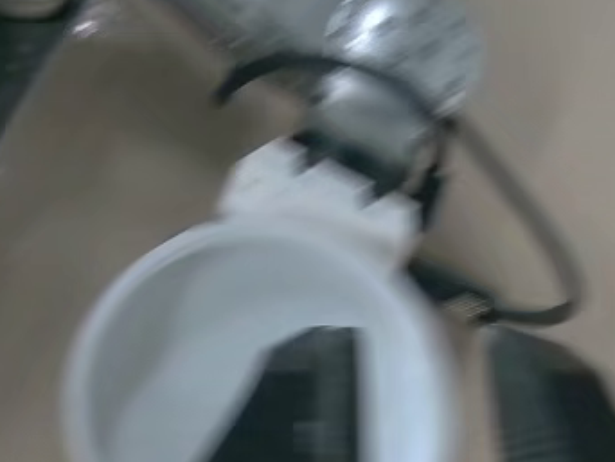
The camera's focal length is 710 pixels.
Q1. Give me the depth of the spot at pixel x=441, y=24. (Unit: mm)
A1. 237 millimeters.

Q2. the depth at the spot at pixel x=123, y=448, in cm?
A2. 14.0 centimeters.

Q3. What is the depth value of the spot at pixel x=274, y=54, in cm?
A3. 24.3 centimeters.

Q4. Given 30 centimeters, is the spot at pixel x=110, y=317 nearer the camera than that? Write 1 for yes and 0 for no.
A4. 1

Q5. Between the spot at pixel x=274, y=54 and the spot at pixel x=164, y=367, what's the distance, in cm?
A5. 13.1 centimeters.

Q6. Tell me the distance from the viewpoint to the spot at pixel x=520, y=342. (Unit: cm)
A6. 8.8 centimeters.

